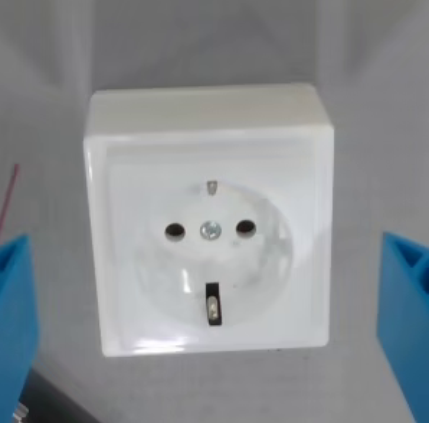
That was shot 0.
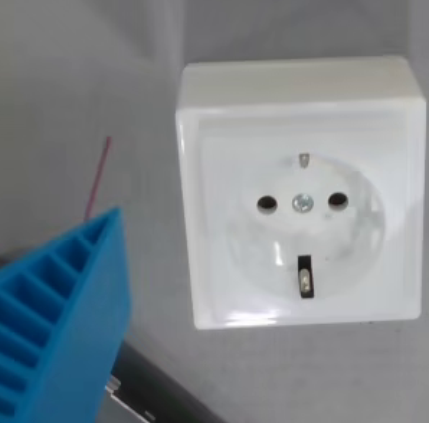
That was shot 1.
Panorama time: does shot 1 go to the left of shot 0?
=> yes
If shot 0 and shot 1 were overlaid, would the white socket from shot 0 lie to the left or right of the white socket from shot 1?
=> left
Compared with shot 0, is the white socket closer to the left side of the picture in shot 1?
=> no
